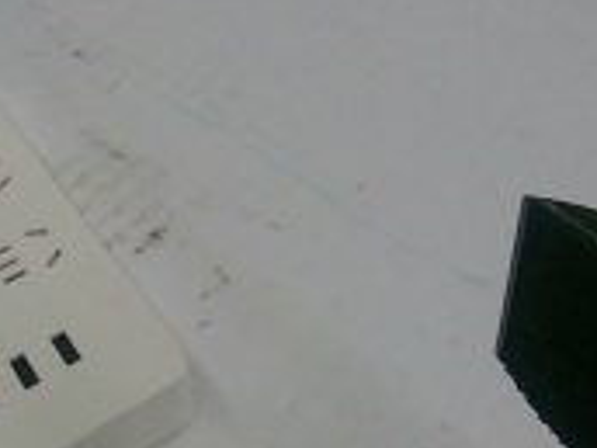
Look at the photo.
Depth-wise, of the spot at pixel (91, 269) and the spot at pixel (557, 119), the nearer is the spot at pixel (91, 269).
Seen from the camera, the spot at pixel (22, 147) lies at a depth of 275 millimetres.
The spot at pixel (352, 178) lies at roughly 311 millimetres from the camera.
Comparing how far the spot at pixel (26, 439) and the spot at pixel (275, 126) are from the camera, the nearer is the spot at pixel (26, 439).
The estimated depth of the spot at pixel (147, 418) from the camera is 215 millimetres.
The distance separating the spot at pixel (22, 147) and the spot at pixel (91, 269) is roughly 67 millimetres.
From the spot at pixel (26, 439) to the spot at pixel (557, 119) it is 250 millimetres.
